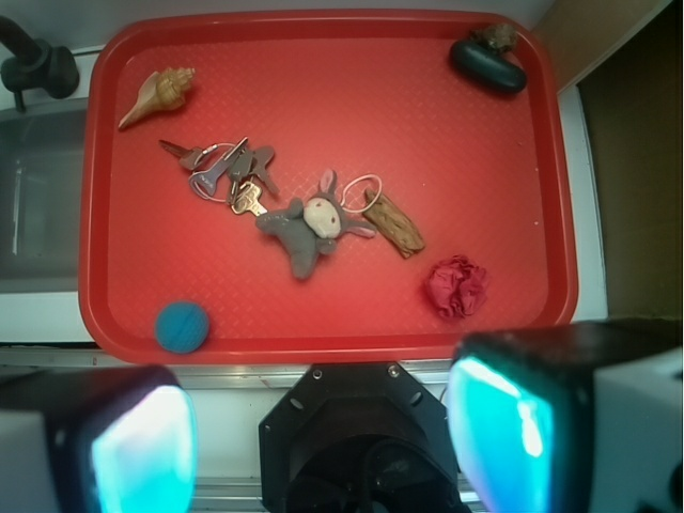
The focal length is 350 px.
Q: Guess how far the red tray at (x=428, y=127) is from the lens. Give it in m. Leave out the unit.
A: 0.314
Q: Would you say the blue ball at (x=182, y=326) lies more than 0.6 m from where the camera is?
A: nope
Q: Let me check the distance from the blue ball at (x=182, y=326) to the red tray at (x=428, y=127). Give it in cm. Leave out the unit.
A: 27.0
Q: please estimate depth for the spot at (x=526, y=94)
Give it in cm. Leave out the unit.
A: 31.8
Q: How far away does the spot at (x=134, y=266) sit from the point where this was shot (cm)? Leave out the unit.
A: 30.4
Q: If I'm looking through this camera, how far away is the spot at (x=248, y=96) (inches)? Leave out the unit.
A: 12.4
